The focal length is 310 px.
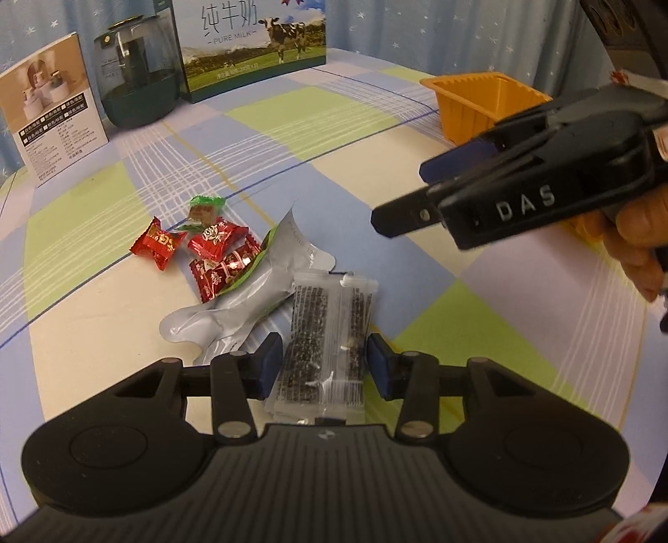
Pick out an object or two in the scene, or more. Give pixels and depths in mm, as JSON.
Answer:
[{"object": "green candy", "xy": [205, 208], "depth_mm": 225}, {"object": "crumpled silver pouch", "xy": [251, 301], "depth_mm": 165}]

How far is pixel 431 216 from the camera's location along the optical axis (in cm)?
14.1

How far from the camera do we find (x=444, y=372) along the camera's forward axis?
9.2 centimetres

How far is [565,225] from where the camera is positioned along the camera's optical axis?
0.238 meters

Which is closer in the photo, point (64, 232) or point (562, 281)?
point (562, 281)

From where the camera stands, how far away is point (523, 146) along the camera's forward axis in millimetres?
103

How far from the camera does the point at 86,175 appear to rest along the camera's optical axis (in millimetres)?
290

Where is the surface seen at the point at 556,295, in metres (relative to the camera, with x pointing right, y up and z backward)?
(0.174, -0.023, -0.189)

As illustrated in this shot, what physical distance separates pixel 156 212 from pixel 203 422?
183 millimetres

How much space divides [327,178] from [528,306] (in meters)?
0.194

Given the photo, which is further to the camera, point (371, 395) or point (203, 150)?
point (203, 150)

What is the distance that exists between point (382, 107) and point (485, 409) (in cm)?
39.5

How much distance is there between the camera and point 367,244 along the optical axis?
0.719 ft

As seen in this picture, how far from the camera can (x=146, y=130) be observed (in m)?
0.354

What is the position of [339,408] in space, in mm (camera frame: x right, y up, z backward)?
(6, -64, -129)

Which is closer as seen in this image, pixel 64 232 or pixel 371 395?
pixel 371 395

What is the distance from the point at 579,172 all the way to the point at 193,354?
198mm

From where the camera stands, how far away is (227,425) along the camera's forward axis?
6.1 cm
